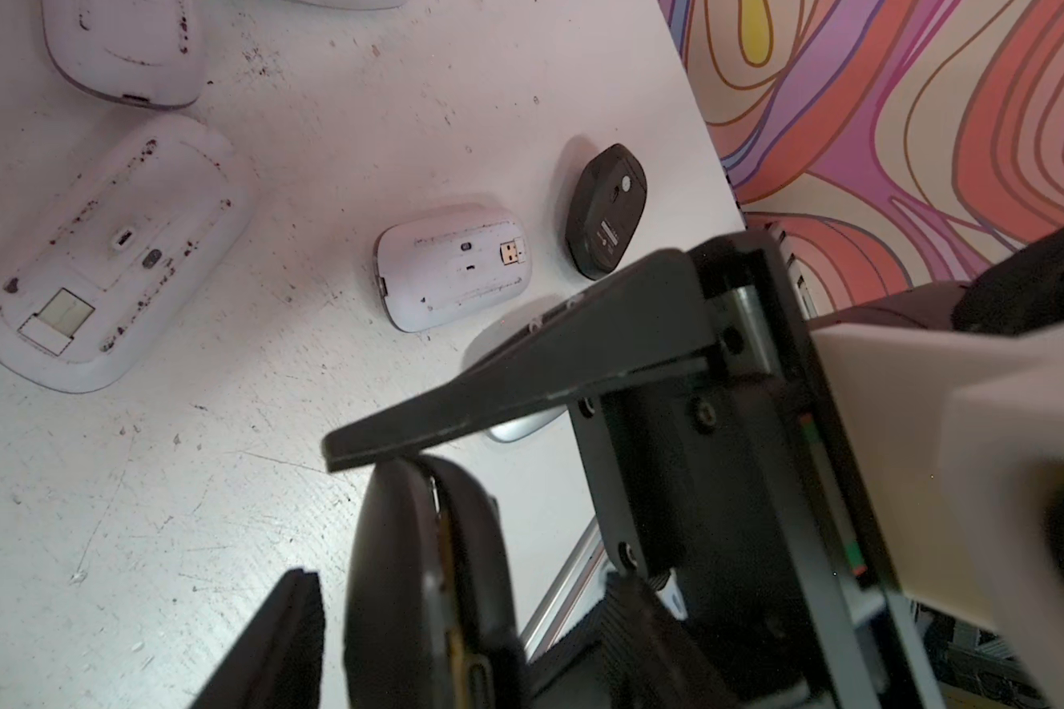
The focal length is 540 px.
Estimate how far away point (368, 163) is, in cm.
30.1
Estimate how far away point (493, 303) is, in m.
0.323
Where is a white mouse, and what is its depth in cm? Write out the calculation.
Pixel: (455, 265)
Edges: (439, 214), (466, 315)
Size in the image = sqrt((466 - 439)^2 + (315 - 214)^2) = 105 px
Physical size ≈ 5.5 cm
Distance from the camera = focal length * physical size / size in the image = 540 * 5.5 / 105 = 28.3 cm
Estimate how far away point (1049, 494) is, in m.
0.054
